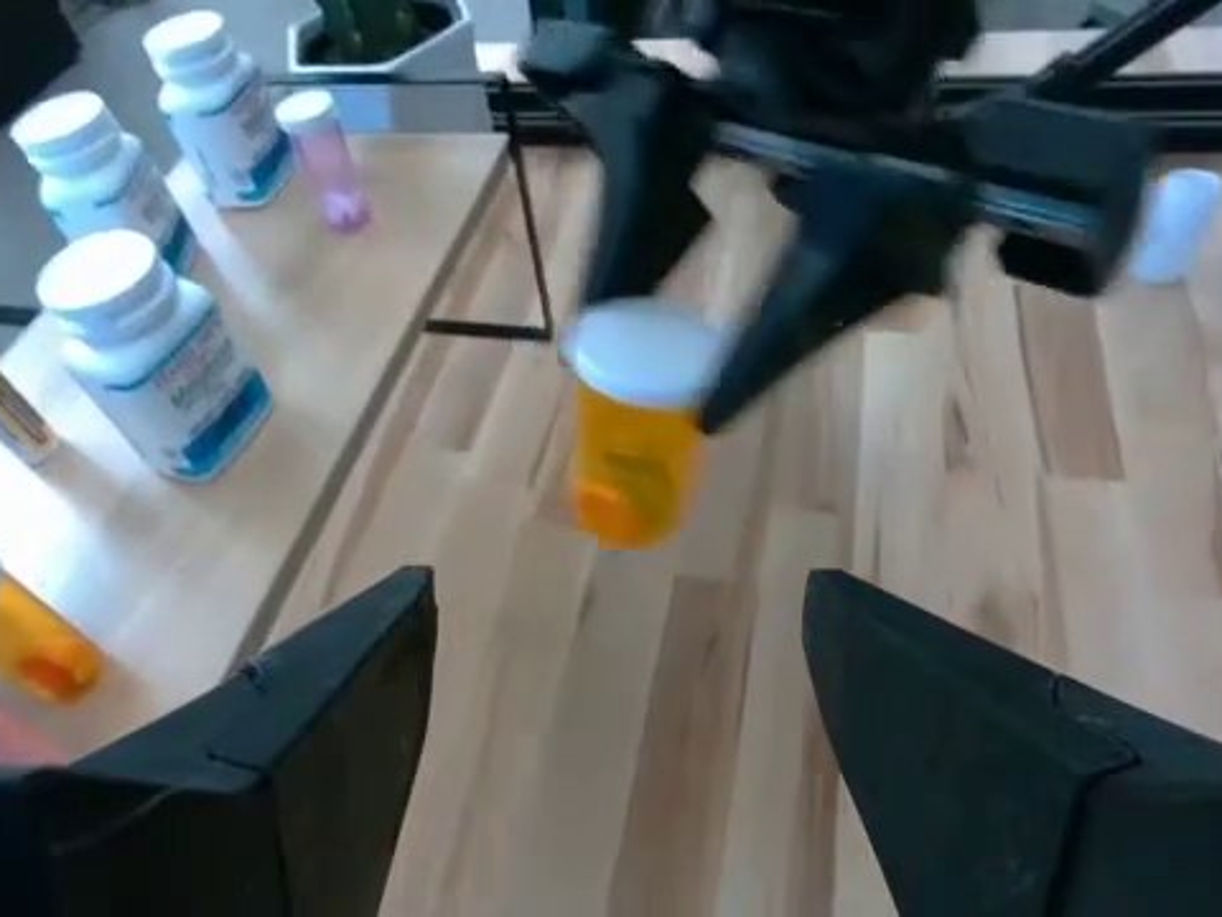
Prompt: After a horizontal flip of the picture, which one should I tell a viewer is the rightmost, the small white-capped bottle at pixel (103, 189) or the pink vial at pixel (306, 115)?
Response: The small white-capped bottle

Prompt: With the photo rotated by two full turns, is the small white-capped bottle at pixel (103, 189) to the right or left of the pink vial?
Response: Left

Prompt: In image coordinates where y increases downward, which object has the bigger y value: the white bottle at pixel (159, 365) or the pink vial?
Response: The white bottle

